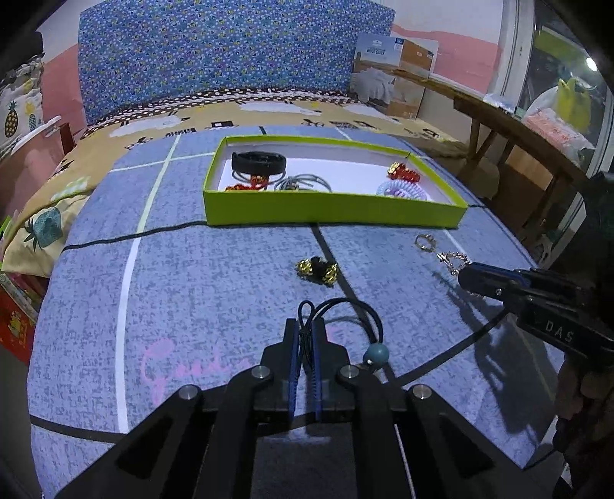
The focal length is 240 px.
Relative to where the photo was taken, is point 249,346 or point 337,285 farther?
point 337,285

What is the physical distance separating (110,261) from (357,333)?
196 millimetres

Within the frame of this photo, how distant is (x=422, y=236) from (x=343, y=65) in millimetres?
1550

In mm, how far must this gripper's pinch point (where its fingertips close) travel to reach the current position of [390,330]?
59

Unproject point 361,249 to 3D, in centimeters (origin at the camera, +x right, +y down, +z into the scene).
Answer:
(4.8, -1.2, 19.1)

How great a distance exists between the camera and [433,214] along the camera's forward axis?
8.57 inches

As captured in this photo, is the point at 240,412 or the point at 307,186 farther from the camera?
the point at 307,186

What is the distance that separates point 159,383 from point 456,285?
0.234 meters

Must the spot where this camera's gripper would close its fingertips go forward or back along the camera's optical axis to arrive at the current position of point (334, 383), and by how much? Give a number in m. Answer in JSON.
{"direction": "back", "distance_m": 0.056}

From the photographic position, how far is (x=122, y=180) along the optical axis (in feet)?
0.756

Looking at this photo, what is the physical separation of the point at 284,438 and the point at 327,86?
1.682m

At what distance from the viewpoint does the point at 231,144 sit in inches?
10.58

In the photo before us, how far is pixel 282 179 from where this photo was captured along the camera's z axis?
0.830 feet

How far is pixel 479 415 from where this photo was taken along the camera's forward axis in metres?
0.099

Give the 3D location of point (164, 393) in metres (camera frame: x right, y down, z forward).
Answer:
(-0.075, 0.069, 0.096)

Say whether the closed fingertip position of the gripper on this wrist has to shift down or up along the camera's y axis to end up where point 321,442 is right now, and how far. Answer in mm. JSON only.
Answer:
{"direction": "down", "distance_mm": 53}

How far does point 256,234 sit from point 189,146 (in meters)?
0.250

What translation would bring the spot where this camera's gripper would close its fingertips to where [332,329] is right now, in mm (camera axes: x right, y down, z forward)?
(18, 5, 8)

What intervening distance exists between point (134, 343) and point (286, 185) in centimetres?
19.5

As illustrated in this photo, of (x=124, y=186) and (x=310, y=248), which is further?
(x=124, y=186)

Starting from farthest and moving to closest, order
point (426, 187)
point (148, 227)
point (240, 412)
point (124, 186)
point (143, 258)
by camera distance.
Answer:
point (426, 187)
point (124, 186)
point (148, 227)
point (143, 258)
point (240, 412)

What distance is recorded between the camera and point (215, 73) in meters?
0.919

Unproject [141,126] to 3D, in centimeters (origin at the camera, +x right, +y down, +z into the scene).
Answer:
(-60.5, -51.2, 61.7)

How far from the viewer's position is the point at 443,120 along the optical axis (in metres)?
1.047

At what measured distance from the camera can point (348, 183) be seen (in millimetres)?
268

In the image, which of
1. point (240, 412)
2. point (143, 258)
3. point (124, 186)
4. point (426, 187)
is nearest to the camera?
point (240, 412)

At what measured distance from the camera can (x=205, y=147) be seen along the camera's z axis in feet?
1.013
